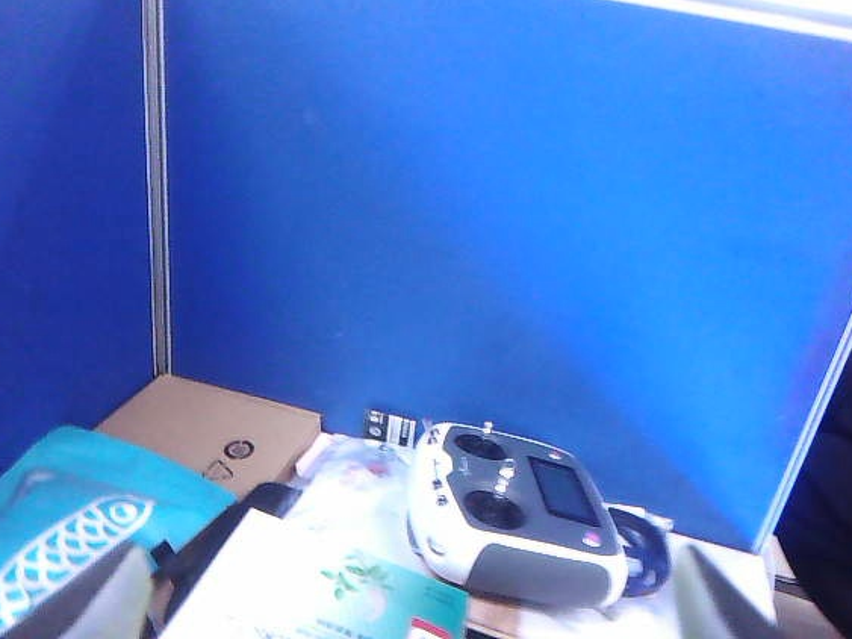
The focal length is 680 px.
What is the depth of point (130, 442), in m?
0.56
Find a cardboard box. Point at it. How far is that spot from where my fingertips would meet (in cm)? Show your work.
Where the fingertips would meet: at (405, 552), depth ≈ 9.5 cm
Cardboard box: at (203, 427), depth ≈ 62.6 cm
Forward = object depth - fingertip depth = 62.6 - 9.5 = 53.1 cm
Right of the fingertips ≈ -23.5 cm
Down from the fingertips ≈ 9.8 cm
Distance = sqrt(forward^2 + right^2 + down^2) = sqrt(53.1^2 + (-23.5)^2 + 9.8^2) = 58.9 cm
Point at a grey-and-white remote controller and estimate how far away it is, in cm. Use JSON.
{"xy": [513, 511], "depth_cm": 49.3}
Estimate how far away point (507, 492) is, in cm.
51.1
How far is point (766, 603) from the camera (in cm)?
56.4
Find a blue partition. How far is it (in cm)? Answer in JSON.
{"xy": [507, 215], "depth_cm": 54.7}
